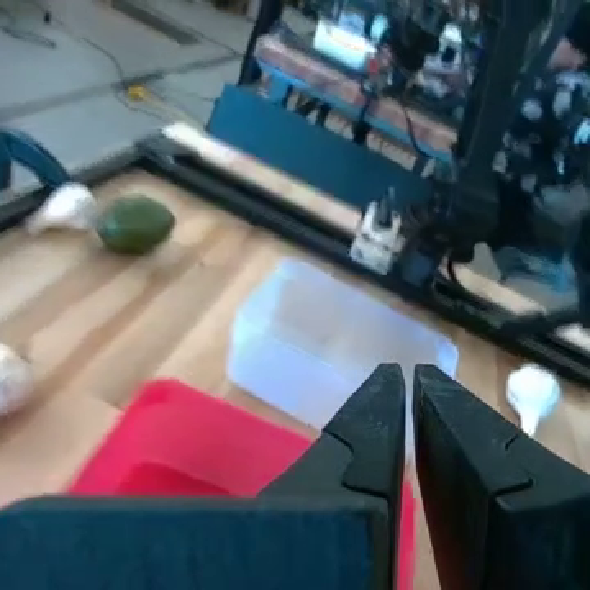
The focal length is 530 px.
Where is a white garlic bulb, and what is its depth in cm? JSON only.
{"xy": [533, 387], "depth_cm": 55.3}
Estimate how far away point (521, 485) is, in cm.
5.9
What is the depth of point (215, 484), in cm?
36.1
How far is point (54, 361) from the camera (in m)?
0.383
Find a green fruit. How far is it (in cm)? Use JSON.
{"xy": [136, 222], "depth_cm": 49.8}
